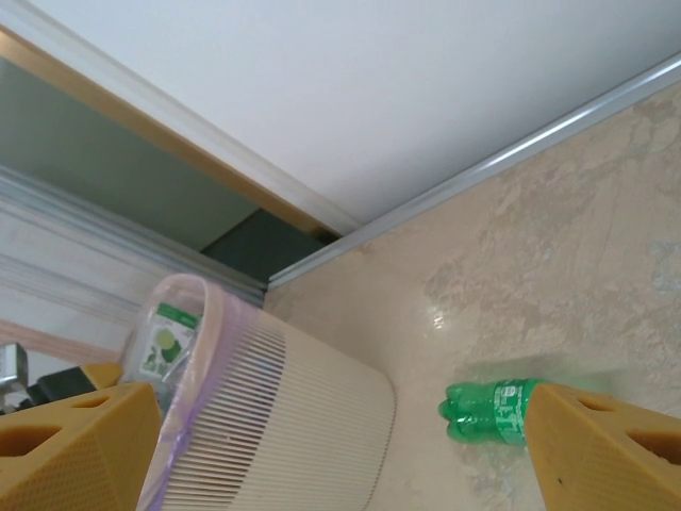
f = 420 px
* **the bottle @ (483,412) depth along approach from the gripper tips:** 23 centimetres
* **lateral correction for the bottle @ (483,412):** right: 14 centimetres
